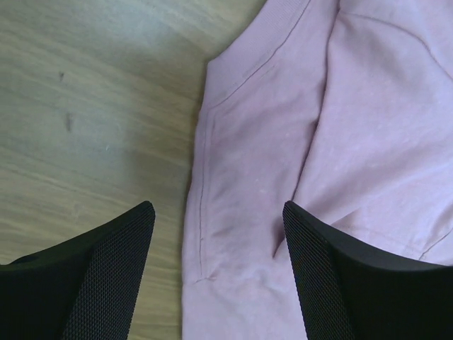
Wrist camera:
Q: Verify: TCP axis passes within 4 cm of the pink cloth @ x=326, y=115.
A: no
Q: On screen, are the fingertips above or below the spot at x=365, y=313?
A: above
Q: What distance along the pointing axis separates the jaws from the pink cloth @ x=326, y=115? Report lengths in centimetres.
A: 6.8 cm
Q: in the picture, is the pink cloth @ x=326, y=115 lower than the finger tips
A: no
